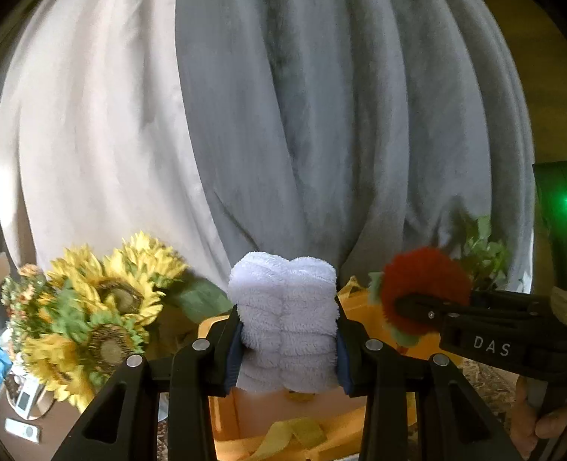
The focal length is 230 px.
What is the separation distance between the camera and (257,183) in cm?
30.5

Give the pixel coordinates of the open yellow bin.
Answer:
(237, 431)

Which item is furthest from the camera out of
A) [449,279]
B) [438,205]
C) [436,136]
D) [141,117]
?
[438,205]

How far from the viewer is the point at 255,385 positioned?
87 mm

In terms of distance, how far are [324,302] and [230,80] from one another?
0.297 metres

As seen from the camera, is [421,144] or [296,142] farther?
[421,144]

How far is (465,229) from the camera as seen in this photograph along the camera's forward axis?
0.349 m

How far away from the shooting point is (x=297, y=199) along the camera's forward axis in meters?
0.319

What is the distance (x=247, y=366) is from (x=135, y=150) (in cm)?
29.9

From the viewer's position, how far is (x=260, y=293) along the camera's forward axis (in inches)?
3.76

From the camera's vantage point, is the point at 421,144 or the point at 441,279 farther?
the point at 421,144

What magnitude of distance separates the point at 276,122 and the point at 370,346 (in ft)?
0.888

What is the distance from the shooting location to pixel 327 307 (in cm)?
9.3

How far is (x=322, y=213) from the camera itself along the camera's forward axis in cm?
35.0

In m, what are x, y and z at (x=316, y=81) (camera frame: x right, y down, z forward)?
(0.045, -0.209, 0.272)

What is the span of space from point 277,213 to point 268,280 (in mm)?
227

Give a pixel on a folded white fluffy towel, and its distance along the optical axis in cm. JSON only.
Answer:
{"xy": [286, 315], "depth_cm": 9.0}

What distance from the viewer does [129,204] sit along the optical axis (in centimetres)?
29.3

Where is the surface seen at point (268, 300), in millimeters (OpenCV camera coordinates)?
(-6, 29, 93)

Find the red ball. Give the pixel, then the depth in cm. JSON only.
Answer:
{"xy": [421, 285], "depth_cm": 13.7}
